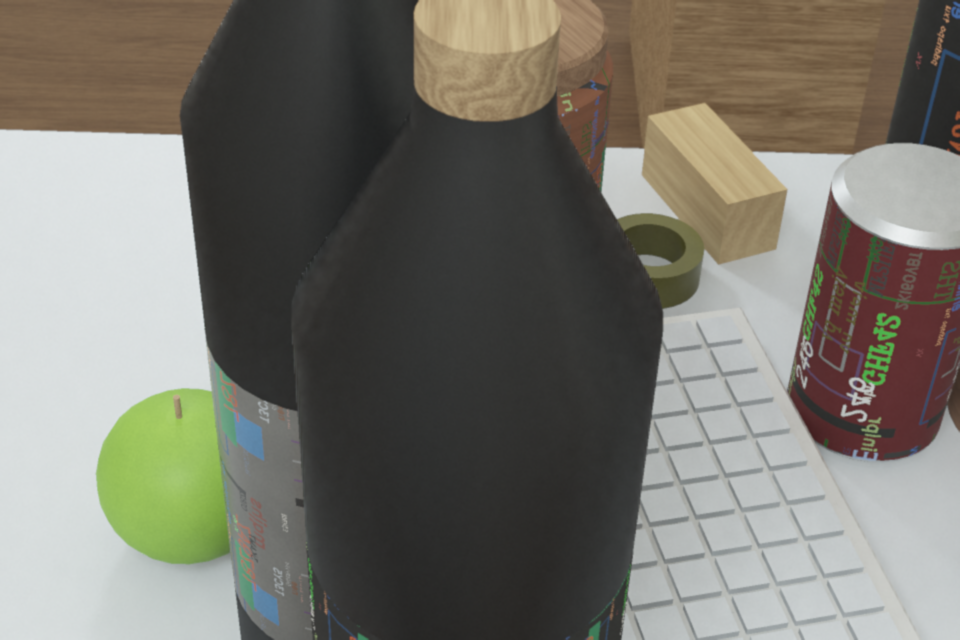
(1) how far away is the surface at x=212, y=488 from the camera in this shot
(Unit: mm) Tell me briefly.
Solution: Approximately 573 mm.
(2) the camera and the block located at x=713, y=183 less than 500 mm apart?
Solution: nope
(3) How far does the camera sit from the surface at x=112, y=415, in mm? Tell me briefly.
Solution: It's 671 mm away.
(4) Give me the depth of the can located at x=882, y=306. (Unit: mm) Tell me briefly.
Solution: Estimated at 604 mm.
